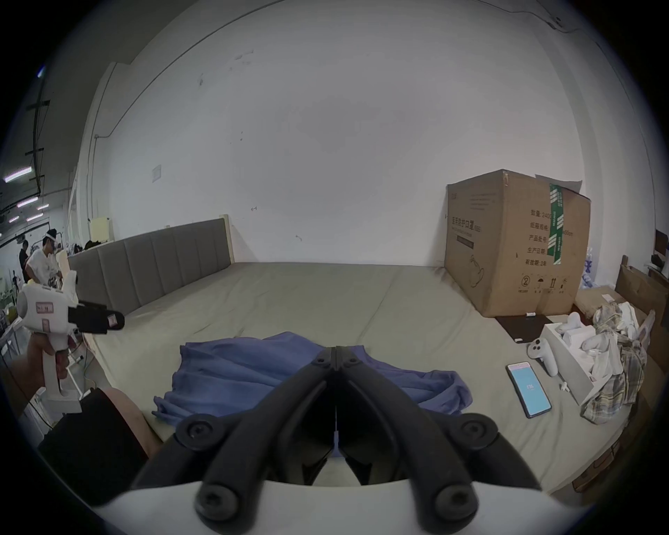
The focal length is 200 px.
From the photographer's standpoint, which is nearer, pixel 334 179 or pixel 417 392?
pixel 417 392

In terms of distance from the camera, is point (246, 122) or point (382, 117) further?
point (246, 122)

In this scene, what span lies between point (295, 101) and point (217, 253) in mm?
1186

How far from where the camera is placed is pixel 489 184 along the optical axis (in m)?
0.507

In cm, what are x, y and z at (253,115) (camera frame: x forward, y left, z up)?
(108.2, 58.8, 110.6)

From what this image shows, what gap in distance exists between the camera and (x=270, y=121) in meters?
1.076

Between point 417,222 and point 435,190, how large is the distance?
0.222 meters

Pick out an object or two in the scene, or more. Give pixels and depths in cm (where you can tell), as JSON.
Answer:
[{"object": "cardboard box", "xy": [513, 243]}, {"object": "phone", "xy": [528, 389]}, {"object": "bed", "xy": [307, 300], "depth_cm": 75.9}]

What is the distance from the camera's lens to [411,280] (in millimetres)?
918

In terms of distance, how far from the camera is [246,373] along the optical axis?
15.22 inches

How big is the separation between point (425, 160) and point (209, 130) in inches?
65.25

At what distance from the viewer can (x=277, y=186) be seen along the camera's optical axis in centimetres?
121.3

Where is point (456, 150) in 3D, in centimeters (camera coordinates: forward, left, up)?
(88.9, -72.4, 69.5)

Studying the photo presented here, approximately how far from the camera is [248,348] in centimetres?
43.4

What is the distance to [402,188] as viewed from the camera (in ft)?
3.438

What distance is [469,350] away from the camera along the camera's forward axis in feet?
1.363

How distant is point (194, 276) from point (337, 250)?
3.078ft
